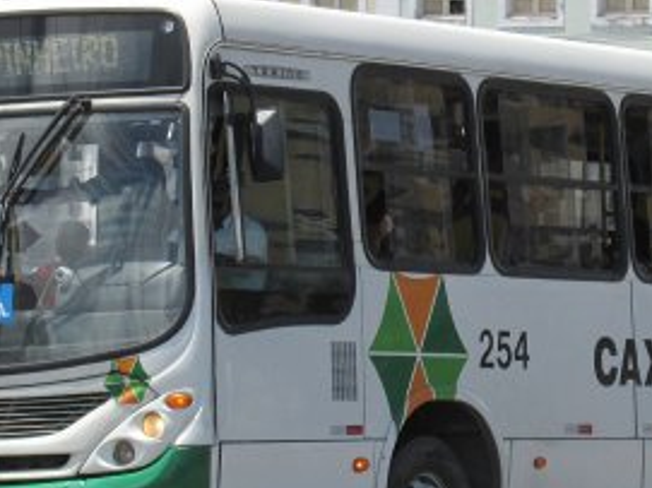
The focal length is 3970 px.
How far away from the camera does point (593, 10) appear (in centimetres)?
6977

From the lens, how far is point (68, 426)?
773 inches

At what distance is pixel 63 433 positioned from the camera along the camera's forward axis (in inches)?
772

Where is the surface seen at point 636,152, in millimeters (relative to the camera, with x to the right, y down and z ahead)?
(1785, -526, 22825)

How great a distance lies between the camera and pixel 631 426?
22.8 meters

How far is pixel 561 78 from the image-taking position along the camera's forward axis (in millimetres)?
22287

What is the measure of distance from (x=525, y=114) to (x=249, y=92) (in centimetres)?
267

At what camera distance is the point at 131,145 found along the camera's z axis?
64.8ft

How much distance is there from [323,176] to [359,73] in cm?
72

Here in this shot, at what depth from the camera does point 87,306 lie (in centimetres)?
1962

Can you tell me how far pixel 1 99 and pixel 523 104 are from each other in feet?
10.7

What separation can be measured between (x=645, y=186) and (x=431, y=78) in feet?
6.87

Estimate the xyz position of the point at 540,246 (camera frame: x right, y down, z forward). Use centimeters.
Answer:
(118, 1, 2198)

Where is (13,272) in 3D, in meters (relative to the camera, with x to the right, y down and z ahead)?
(-1.55, 0.14, 19.75)

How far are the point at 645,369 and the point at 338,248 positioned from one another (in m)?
3.18

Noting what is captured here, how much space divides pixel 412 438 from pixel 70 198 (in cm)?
254

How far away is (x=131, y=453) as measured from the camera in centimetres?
1952

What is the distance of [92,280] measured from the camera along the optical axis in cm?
1963
